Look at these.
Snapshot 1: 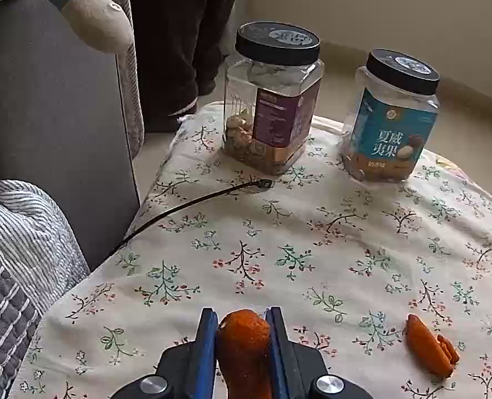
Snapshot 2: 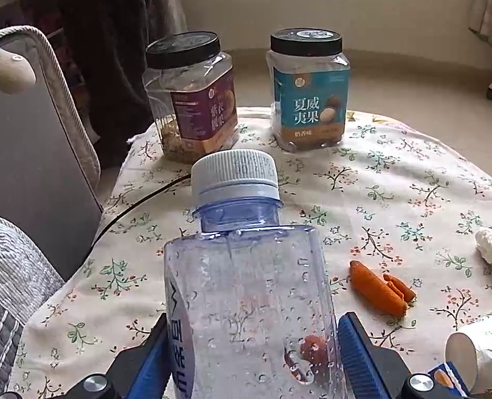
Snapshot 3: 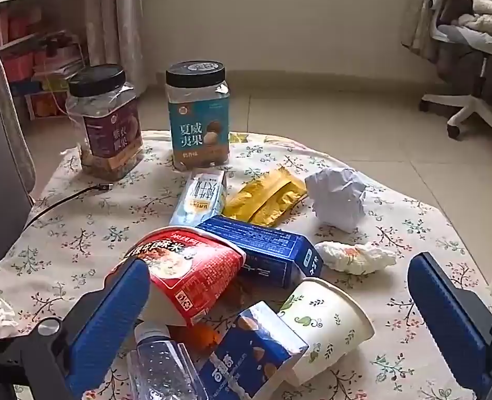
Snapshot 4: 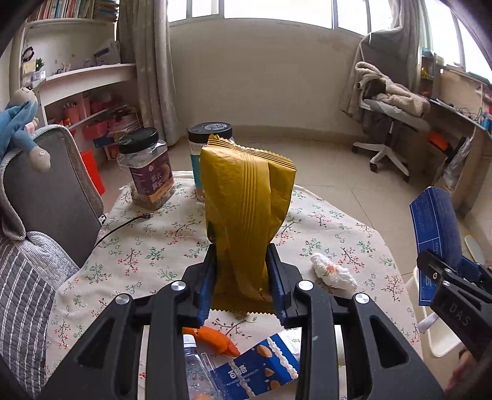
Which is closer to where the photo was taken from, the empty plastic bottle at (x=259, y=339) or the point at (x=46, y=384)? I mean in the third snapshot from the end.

The empty plastic bottle at (x=259, y=339) is the nearer one.

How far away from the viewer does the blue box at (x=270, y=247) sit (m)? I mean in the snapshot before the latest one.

0.309 m, roughly.

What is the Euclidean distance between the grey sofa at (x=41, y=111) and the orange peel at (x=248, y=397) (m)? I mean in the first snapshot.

0.263 m or so.

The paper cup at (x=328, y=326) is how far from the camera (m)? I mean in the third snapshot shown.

The paper cup at (x=328, y=326) sits about 0.236 m away.

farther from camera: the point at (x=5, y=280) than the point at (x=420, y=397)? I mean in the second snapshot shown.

yes

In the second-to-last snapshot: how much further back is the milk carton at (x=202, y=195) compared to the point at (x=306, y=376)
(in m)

0.181 m, approximately.

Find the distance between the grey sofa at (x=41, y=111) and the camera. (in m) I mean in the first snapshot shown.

0.242 m from the camera.

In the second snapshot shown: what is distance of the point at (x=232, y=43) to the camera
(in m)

It's 1.494 m away.

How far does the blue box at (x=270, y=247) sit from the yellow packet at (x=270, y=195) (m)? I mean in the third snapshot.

0.123 m or so.

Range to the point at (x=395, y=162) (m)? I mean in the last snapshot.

It's roughly 1.075 m from the lens.

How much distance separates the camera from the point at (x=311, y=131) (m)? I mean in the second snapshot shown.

Close to 0.419 m.

